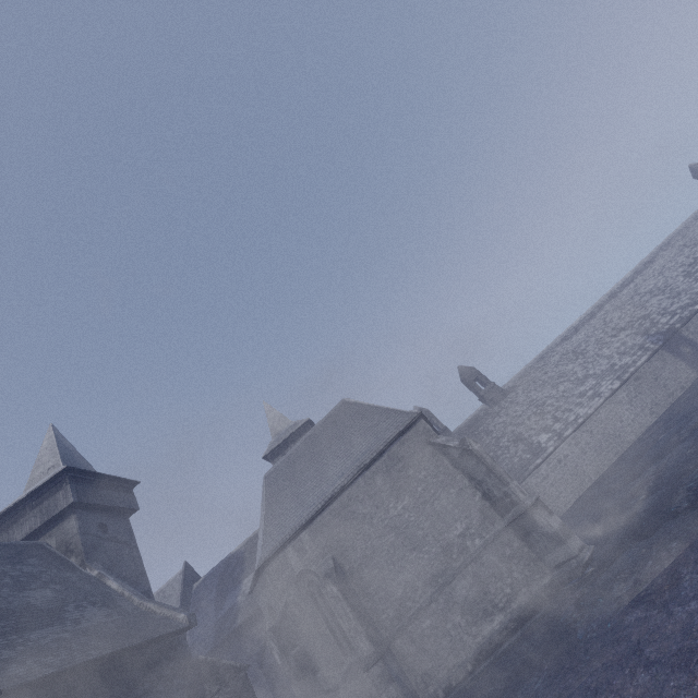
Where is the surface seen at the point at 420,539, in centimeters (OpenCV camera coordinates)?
(286, 761, 1396)

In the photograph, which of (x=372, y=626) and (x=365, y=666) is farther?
(x=372, y=626)

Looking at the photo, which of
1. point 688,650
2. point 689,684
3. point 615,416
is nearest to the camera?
point 689,684

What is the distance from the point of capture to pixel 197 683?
1093cm

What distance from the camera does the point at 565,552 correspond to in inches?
453

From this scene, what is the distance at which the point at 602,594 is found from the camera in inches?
374

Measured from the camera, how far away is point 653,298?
2992 centimetres

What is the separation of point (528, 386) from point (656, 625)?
25.8 meters

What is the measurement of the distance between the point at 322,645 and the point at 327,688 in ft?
4.24

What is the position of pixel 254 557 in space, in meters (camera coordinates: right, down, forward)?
(-6.12, 13.55, 22.64)

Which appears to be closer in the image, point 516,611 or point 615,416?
point 516,611

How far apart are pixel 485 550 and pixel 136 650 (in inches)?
460

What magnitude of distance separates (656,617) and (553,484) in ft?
58.2

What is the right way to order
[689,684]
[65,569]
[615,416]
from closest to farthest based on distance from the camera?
[689,684], [65,569], [615,416]

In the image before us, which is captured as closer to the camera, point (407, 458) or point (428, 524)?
point (428, 524)

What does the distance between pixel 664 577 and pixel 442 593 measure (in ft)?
24.1

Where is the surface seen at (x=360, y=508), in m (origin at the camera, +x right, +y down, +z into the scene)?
(0.50, 6.96, 15.20)

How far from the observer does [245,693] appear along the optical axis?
11031mm

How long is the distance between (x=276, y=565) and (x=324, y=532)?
8.91 feet

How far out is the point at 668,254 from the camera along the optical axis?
1331 inches

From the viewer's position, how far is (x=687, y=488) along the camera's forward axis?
10789mm

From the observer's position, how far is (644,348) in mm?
25844

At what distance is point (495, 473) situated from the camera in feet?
42.6
